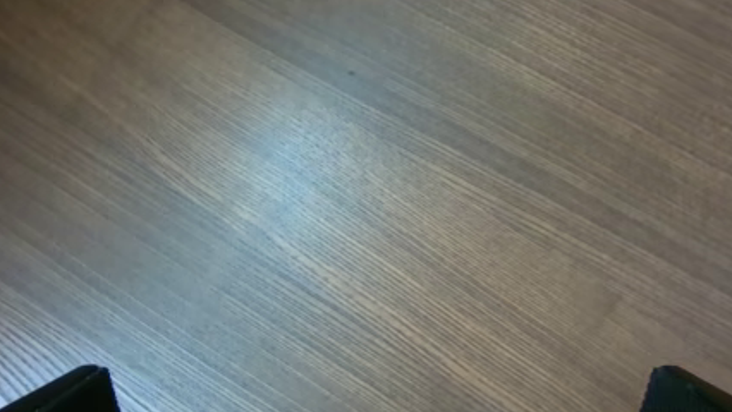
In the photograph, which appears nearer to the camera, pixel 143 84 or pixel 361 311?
pixel 361 311

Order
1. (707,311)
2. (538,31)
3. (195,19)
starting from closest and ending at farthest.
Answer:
(707,311) → (538,31) → (195,19)

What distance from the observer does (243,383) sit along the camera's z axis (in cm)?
35.0

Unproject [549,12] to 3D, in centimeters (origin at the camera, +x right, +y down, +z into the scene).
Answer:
(12.2, -12.9, 36.4)

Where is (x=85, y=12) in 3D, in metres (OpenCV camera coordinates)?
(-0.199, -0.137, 0.397)

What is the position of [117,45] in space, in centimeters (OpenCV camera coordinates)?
(-17.3, -11.2, 39.1)

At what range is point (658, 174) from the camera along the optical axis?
0.343 meters

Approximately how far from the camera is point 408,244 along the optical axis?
35.2 cm

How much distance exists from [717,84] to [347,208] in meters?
0.250

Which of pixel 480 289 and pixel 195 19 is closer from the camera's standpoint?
pixel 480 289

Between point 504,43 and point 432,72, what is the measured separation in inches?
2.03

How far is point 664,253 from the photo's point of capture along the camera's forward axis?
0.336 m

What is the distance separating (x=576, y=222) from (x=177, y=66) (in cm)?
28.4

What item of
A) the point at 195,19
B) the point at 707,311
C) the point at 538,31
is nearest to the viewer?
the point at 707,311

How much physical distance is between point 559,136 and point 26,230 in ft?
1.170

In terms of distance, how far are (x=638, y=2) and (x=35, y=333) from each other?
0.451 metres

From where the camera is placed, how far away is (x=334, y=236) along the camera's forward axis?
0.357 m

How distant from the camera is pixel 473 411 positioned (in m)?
0.334

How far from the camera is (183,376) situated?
0.354 m

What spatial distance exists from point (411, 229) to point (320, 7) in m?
0.164

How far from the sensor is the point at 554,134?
35.2 centimetres

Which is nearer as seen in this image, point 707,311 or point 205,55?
point 707,311

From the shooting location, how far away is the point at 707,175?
33.9cm
